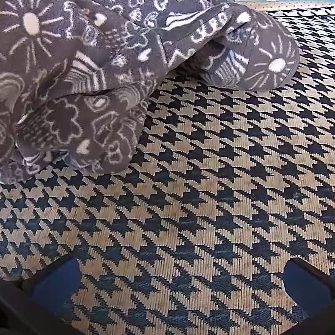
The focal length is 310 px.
which nearer the surface at (106, 180) or the surface at (281, 227): The surface at (281, 227).
which nearer the surface at (304, 22) or the garment @ (78, 69): The garment @ (78, 69).
which nearer the mat @ (263, 167) or the surface at (246, 119): The mat @ (263, 167).
which nearer the surface at (133, 3) or the surface at (318, 240): The surface at (318, 240).
the surface at (197, 81) camera distance: 32.2 centimetres.
the surface at (281, 227) ↔ the garment @ (78, 69) distance: 19.1 centimetres.
Distance (the surface at (133, 3), the mat @ (263, 167)): 17.1 centimetres.
